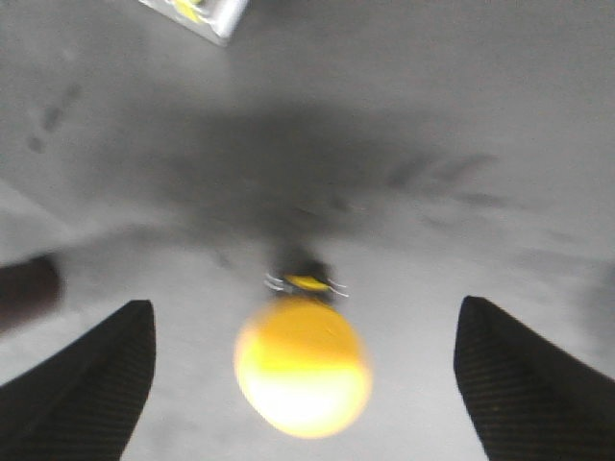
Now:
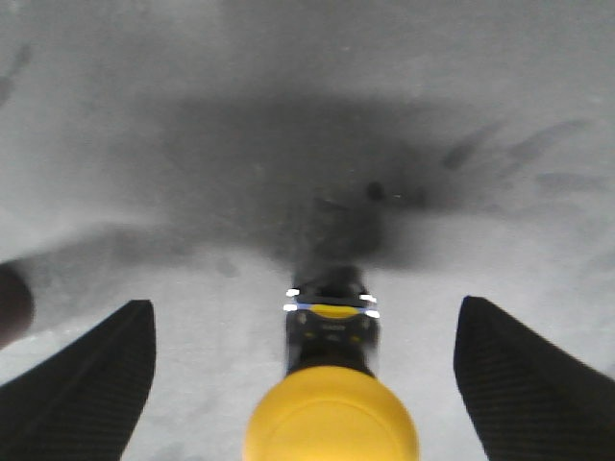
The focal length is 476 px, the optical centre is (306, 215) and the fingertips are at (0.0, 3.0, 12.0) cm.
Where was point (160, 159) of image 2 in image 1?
[175, 171]
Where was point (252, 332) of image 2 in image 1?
[242, 315]
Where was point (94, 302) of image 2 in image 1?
[116, 289]
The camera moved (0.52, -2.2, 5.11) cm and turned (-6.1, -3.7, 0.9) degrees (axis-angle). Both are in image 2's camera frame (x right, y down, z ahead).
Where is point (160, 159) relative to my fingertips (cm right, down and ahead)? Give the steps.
In image 1: (175, 171)
Lens distortion: small
Without the rotation = (175, 171) rotated by (6.1, 3.7, -0.9) degrees = (205, 122)
Parallax in x = 205 - 160 = 45 px
Pixels from centre = 205 - 306 = -101 px
Depth = (focal length * move right - pixels from centre * move ahead) / parallax = (476 * 0.52 - (-101) * 5.11) / 45 = (247.52 - (-516.11)) / 45 = 763.63 / 45 = 17.0 cm
Right of the camera = (x - centre x) * depth / focal length = (160 - 306) * 17.0 / 476 = -5.2 cm
Down from the camera = (y - centre y) * depth / focal length = (159 - 215) * 17.0 / 476 = -2.0 cm
From the fingertips = (right, down, depth) - fingertips = (-5.2, -2.0, 17.0) - (0.0, 3.0, 12.0) = (-5.2, -5.0, 5.0) cm
Would the fingertips close on that exact spot? no
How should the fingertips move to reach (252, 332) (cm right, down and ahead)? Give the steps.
In image 1: (242, 315)
Lens distortion: small
Without the rotation = (242, 315) rotated by (6.1, 3.7, -0.9) degrees = (275, 263)
Parallax in y = 263 - 332 = -69 px
Pixels from centre = 263 - 215 = 48 px
Depth = (focal length * move down - pixels from centre * move ahead) / parallax = (476 * (-2.2) - 48 * 5.11) / (-69) = (-1047.2 - 245.28) / (-69) = -1292.48 / (-69) = 18.7 cm
Right of the camera = (x - centre x) * depth / focal length = (252 - 306) * 18.7 / 476 = -2.1 cm
Down from the camera = (y - centre y) * depth / focal length = (332 - 215) * 18.7 / 476 = 4.6 cm
From the fingertips = (right, down, depth) - fingertips = (-2.1, 4.6, 18.7) - (0.0, 3.0, 12.0) = (-2.1, 1.6, 6.7) cm
Would the fingertips close on that exact spot? no
